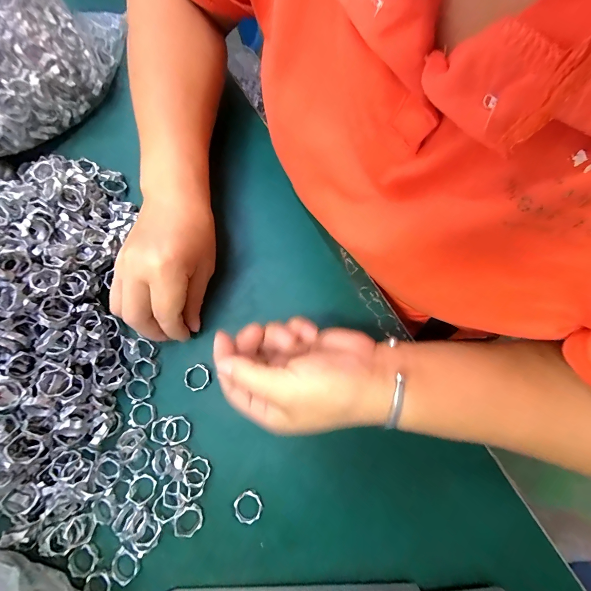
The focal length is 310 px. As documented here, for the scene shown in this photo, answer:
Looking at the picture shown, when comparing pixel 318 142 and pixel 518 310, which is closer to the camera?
pixel 518 310

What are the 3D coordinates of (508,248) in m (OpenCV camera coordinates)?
(0.096, -0.021, 0.137)

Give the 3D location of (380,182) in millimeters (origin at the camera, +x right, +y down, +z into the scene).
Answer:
(51, -68, 183)

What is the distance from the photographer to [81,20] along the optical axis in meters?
0.326

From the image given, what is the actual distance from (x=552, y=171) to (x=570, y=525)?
0.562m

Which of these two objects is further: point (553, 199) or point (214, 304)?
point (214, 304)

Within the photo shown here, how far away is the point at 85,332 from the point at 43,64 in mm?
250

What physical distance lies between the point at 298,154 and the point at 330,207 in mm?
46

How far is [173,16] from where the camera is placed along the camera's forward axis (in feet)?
0.748

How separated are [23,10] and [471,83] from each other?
37.3cm

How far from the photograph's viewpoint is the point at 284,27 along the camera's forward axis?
0.178 m

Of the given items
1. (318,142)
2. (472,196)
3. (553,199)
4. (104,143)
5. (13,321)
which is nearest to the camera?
(553,199)

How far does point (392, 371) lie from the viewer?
0.609 feet

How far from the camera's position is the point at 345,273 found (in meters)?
0.281

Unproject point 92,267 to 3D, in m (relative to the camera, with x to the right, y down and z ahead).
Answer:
(-0.180, -0.025, 0.271)

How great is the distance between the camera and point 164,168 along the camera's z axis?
237 mm

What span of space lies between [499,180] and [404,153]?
55 mm

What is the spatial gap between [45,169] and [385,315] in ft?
1.115

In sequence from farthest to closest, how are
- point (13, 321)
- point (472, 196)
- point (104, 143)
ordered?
point (104, 143) → point (13, 321) → point (472, 196)

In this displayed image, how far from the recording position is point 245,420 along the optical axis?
0.259 m

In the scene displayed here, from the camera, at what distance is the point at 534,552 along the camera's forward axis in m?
0.229

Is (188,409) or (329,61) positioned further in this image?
(188,409)

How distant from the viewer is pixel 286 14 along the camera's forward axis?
0.173 metres
